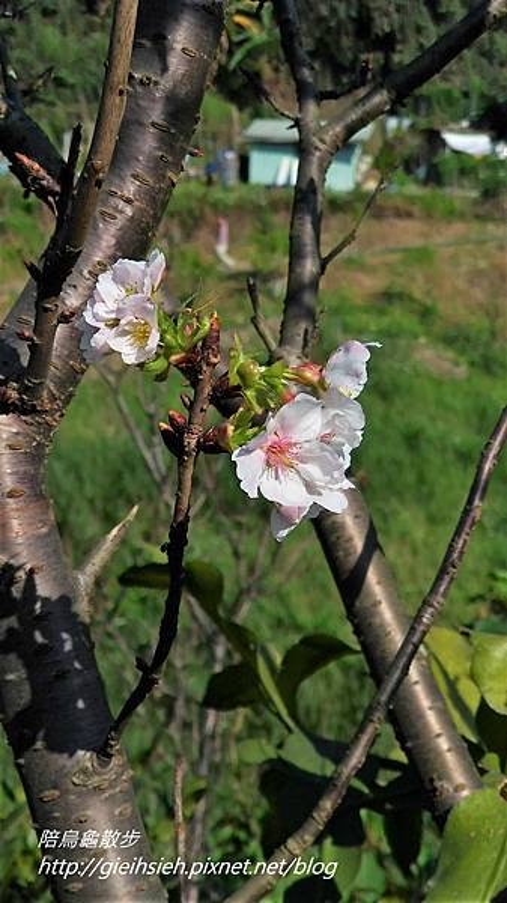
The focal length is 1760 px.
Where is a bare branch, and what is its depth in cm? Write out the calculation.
Pixel: (175, 542)
Endpoints: (109, 756), (217, 319)
Size in pixels = √((217 − 109)² + (756 − 319)²) = 450 px
Real size ≈ 12.6 cm
Depth = focal length × real size / size in pixels = 1760 × 12.6 / 450 = 49.3 cm
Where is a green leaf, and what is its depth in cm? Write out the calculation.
Pixel: (300, 802)
Endpoints: (261, 787), (363, 830)
Size in pixels = √((363 − 261)² + (830 − 787)²) = 111 px
Real size ≈ 4.5 cm
Depth = focal length × real size / size in pixels = 1760 × 4.5 / 111 = 71.4 cm
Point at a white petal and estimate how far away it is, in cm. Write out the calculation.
Pixel: (348, 369)
Endpoints: (342, 392), (354, 342)
Size in pixels = √((354 − 342)² + (392 − 342)²) = 51 px
Real size ≈ 1.5 cm
Depth = focal length × real size / size in pixels = 1760 × 1.5 / 51 = 51.8 cm
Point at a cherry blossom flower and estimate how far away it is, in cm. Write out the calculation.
Pixel: (309, 443)
Endpoints: (271, 530), (360, 342)
Size in pixels = √((360 − 271)² + (530 − 342)²) = 208 px
Real size ≈ 6.1 cm
Depth = focal length × real size / size in pixels = 1760 × 6.1 / 208 = 51.6 cm
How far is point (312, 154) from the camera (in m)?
0.725
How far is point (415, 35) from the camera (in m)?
0.904
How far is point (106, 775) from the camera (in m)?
0.570
